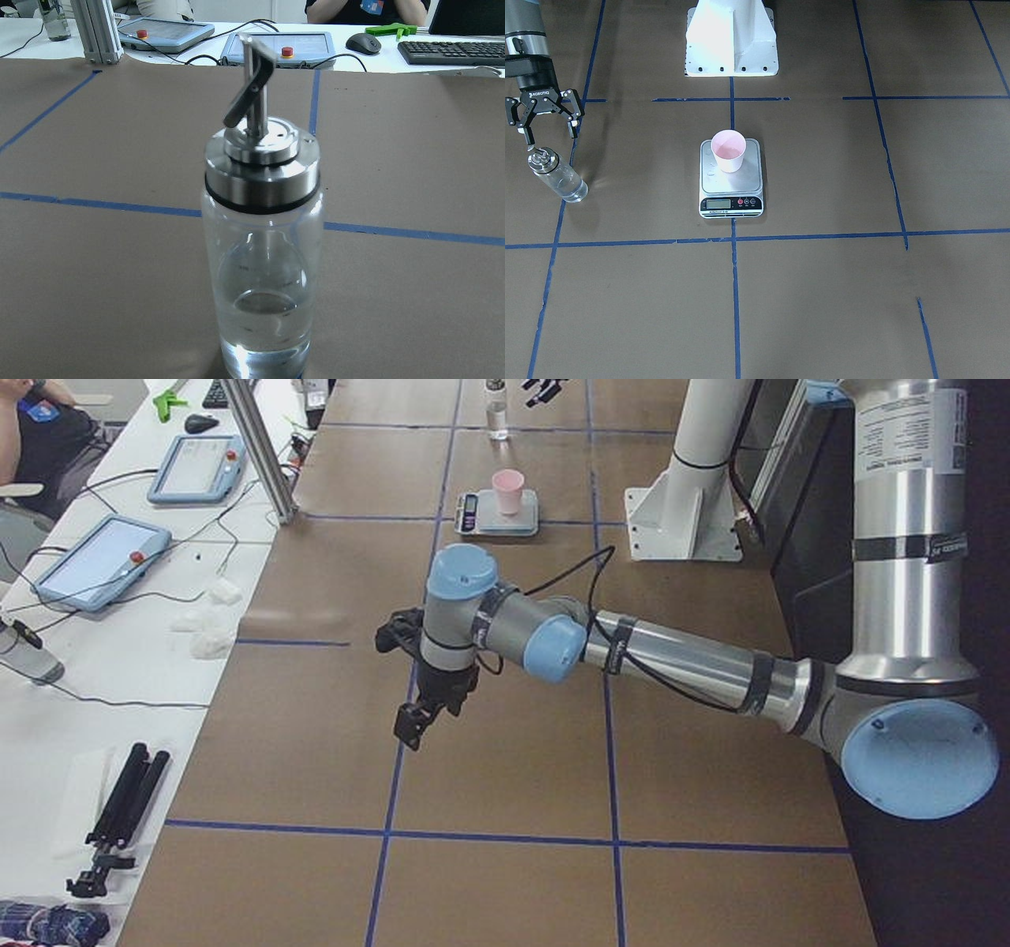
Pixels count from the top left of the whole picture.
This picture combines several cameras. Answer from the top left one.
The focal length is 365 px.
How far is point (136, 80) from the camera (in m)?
0.643
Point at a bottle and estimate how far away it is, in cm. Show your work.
Location: (263, 260)
Endpoints: (201, 204), (323, 211)
Apparent size = sqrt((323 - 201)**2 + (211 - 204)**2) = 122 px
True size ~ 5.5 cm
Depth = focal length * true size / apparent size = 365 * 5.5 / 122 = 16.5 cm
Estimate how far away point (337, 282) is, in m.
0.303
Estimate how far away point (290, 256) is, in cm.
16.0
